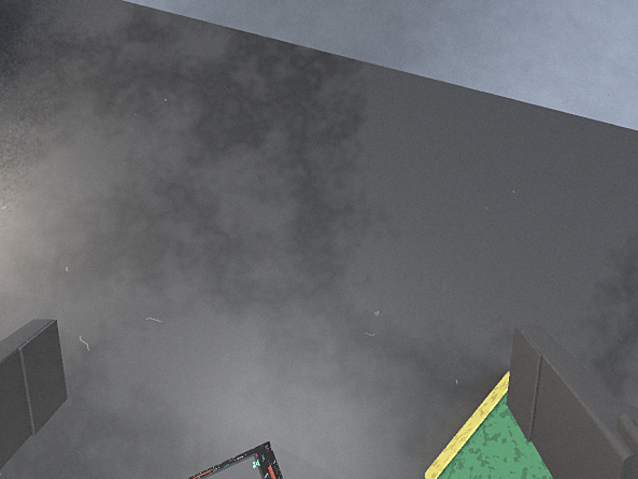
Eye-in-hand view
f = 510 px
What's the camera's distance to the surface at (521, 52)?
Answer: about 1.169 m
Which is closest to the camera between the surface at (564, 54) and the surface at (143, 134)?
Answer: the surface at (143, 134)
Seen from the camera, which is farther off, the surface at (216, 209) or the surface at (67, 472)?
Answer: the surface at (216, 209)
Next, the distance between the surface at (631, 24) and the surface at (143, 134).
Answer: about 1.301 m
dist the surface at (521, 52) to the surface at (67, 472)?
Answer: about 1.215 m
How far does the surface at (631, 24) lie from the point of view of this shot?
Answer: about 1.201 m
